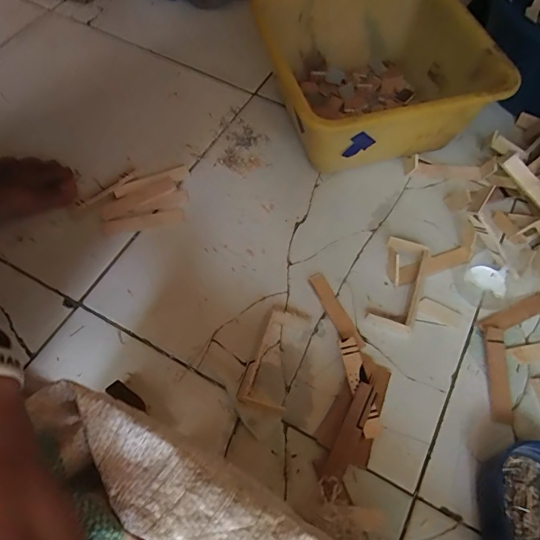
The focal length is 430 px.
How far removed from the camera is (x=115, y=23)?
29.19 inches

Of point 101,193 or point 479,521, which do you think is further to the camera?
point 101,193

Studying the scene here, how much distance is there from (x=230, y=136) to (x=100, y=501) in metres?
0.495

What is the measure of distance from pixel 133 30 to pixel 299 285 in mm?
564

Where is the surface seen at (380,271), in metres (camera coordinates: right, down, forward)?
(0.131, 0.002, 0.509)

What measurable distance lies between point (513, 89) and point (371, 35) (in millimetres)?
263

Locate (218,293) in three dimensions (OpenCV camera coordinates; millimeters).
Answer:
(-59, 27, 496)

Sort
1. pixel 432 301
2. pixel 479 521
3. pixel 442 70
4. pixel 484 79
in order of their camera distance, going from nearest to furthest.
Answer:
pixel 479 521, pixel 432 301, pixel 484 79, pixel 442 70

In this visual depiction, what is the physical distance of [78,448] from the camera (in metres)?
0.227

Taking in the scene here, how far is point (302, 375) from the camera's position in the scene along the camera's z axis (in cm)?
44.9

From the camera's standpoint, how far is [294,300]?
49.1cm

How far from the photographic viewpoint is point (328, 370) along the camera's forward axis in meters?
0.448

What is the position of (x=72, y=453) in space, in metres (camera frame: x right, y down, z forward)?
(-0.103, 0.096, 0.225)

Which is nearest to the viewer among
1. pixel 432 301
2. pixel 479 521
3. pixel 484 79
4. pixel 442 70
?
pixel 479 521

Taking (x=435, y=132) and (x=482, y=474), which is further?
(x=435, y=132)

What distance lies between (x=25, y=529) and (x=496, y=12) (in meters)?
0.712

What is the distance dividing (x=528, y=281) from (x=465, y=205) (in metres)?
0.114

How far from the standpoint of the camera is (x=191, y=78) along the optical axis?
67.4cm

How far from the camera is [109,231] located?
1.725 feet

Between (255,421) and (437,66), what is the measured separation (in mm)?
531

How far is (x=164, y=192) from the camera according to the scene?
0.552 m

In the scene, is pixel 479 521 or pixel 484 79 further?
pixel 484 79

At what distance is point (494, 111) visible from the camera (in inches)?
25.34
